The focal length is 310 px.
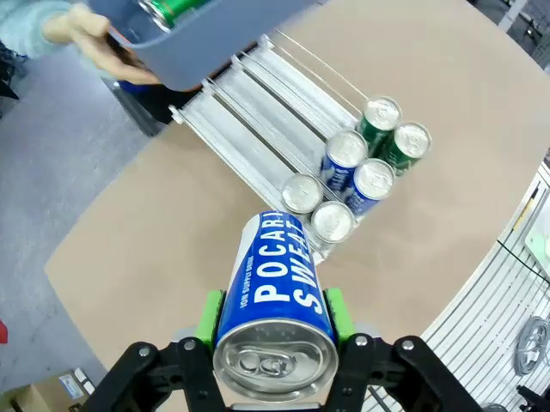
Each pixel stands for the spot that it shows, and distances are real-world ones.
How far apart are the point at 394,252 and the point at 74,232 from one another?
0.609 m

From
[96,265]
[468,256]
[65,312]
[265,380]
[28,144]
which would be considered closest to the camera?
[265,380]

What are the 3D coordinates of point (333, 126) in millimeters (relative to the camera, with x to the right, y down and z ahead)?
(101, -144, 523)

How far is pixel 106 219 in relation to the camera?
53.5 cm

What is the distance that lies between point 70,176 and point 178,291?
4.905ft

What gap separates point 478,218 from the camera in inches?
18.88

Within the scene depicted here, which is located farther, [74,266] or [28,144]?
[28,144]

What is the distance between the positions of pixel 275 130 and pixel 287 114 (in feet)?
0.120

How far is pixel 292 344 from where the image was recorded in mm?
106

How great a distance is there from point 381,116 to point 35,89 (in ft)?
8.136

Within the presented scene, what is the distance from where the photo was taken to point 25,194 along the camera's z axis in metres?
1.531

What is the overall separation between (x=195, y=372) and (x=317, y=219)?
30.5 cm

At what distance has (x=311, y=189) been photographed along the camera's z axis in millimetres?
386

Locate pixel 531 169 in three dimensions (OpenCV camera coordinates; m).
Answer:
(0.530, -0.082, 0.483)

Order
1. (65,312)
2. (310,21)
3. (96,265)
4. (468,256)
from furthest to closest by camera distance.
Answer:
1. (65,312)
2. (310,21)
3. (96,265)
4. (468,256)

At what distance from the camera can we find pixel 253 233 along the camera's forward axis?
0.178 m

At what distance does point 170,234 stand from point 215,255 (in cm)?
9.0

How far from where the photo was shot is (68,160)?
5.081ft

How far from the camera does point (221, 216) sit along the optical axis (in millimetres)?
516

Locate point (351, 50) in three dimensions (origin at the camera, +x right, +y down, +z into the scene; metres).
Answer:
(0.151, -0.317, 0.551)

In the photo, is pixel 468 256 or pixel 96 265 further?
pixel 96 265

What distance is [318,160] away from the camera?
0.515 m

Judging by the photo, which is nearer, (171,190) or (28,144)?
(171,190)
